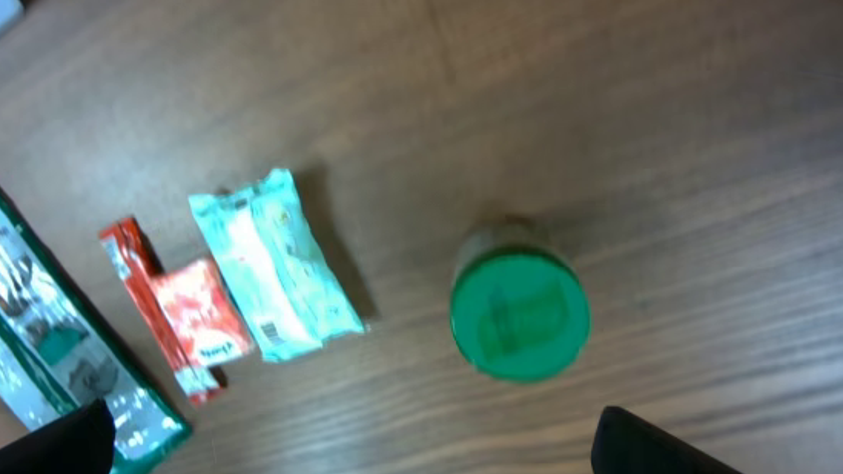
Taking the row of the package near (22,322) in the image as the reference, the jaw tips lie below it.
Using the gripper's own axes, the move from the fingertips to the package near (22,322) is 27.4 cm to the left, 15.4 cm down and 27.0 cm forward.
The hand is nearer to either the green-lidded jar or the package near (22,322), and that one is the green-lidded jar.
